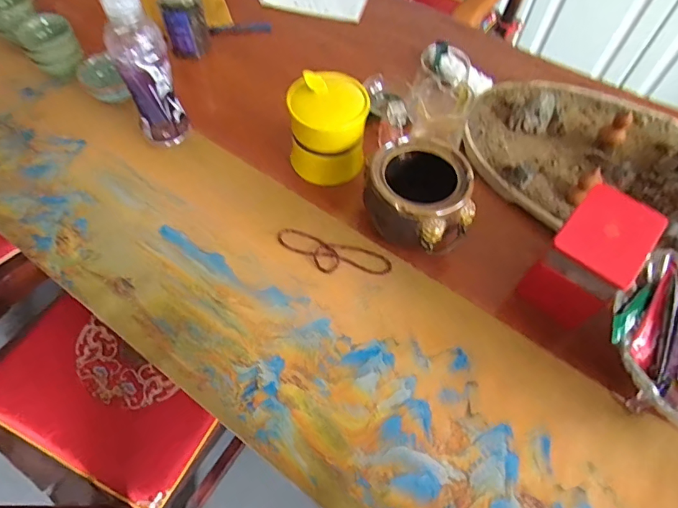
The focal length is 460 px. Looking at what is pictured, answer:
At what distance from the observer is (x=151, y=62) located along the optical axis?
1.910 ft

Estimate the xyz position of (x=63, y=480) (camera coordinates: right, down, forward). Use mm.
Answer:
(-452, 372, 750)

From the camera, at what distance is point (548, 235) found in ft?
2.065

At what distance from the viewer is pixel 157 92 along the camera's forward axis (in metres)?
0.615

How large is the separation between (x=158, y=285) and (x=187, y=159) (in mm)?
209

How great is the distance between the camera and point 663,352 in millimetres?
469

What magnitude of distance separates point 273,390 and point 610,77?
1.659 meters

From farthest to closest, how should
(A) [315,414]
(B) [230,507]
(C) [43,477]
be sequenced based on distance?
(B) [230,507], (C) [43,477], (A) [315,414]

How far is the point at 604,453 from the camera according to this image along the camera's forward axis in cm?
49.8

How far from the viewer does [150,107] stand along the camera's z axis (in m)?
0.632

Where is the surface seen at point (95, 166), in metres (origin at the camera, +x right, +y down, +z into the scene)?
(-0.356, -0.128, 0.668)

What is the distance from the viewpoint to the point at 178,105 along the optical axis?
0.656m

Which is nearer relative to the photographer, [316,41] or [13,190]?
[13,190]

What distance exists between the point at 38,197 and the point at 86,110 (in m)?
0.166

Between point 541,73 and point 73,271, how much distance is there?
797 millimetres

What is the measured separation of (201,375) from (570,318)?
1.426ft

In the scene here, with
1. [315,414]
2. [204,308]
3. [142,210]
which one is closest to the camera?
[315,414]

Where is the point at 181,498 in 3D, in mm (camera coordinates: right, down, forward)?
(-365, 566, 1058)

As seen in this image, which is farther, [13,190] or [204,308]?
[13,190]

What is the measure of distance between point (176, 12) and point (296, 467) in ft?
2.306

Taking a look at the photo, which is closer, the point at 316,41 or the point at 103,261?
the point at 103,261

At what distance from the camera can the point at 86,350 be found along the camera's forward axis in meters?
0.827

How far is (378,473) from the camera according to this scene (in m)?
0.481
